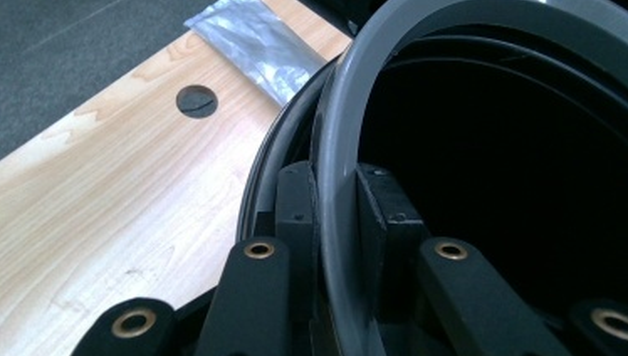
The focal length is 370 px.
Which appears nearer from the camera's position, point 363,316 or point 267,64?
point 363,316

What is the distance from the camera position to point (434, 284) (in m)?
0.065

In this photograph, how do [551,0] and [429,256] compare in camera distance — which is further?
[551,0]

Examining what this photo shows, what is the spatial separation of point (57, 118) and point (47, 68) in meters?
0.190

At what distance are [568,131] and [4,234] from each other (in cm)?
44.4

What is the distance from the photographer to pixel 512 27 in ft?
0.571

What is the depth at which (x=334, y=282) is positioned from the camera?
0.084m

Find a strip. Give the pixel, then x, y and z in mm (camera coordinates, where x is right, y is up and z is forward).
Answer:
(256,42), at (-74, 172, 459)

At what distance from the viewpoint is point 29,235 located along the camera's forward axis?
0.326m

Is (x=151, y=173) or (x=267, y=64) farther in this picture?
(x=267, y=64)

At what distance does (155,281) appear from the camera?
341 millimetres

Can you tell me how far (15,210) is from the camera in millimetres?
331

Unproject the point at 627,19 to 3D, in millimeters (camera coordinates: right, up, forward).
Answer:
(141, 72, 168)

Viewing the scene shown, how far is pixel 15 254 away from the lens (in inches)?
12.48

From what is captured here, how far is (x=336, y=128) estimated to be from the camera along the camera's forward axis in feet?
0.324

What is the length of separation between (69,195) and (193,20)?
0.276 meters

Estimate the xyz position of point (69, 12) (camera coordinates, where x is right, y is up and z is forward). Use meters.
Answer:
(-0.830, 0.562, 1.189)

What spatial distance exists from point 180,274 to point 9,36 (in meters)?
1.237
